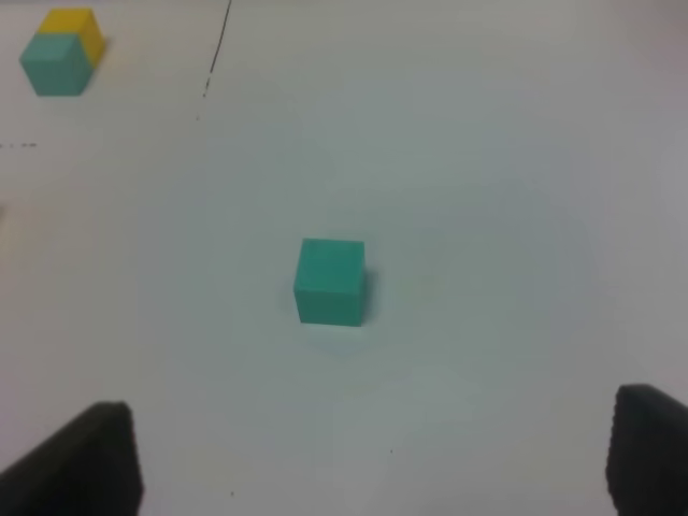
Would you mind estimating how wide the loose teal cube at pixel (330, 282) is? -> Probably around 36 millimetres.
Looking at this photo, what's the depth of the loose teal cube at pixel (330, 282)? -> Approximately 334 millimetres.
